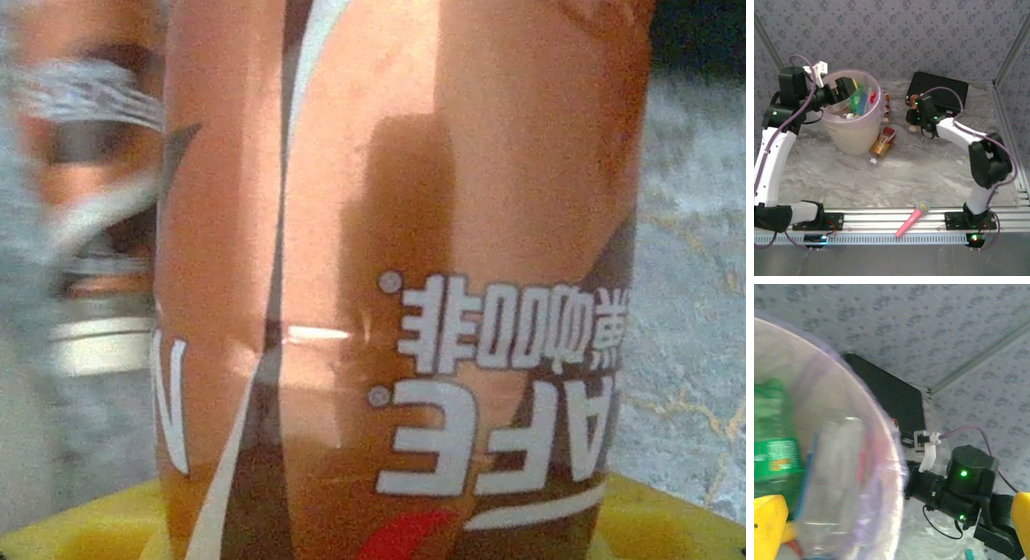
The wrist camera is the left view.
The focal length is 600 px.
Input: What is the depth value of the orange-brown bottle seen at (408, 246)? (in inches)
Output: Around 2.2 inches.
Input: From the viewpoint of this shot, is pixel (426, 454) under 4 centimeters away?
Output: no
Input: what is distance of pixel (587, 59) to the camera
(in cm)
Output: Maybe 6.0 centimeters.
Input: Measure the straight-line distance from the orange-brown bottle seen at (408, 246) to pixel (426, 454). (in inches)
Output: Just about 0.8 inches.
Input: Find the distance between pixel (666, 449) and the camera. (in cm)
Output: About 17.2 centimeters from the camera.
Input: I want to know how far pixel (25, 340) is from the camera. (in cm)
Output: That's 25.8 centimeters.
